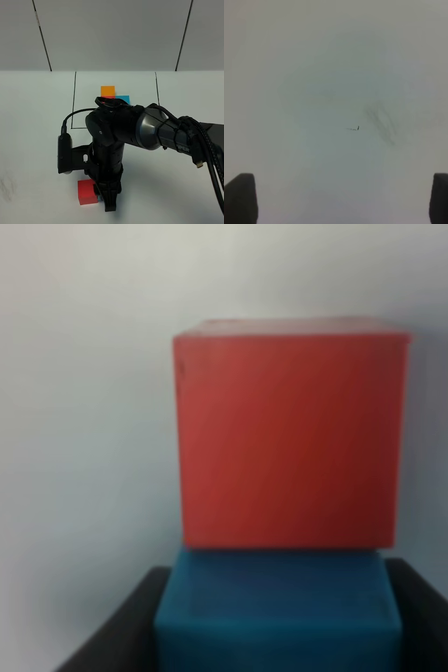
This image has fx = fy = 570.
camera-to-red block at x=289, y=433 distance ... 112 millimeters
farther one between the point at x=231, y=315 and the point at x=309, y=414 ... the point at x=231, y=315
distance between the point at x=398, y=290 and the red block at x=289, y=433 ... 55 millimeters
